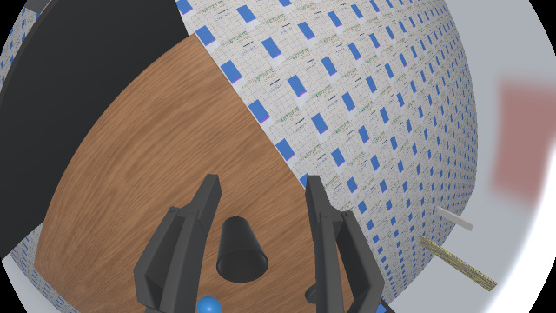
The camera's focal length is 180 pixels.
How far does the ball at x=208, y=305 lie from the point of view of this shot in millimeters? 270mm
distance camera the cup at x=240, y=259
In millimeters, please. 249mm
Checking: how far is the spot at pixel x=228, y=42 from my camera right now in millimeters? 905mm
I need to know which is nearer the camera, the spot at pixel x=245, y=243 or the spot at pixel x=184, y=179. The spot at pixel x=245, y=243
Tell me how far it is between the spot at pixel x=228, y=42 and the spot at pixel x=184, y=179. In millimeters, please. 969mm
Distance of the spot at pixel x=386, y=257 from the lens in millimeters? 1862mm
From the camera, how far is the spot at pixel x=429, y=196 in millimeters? 1897mm
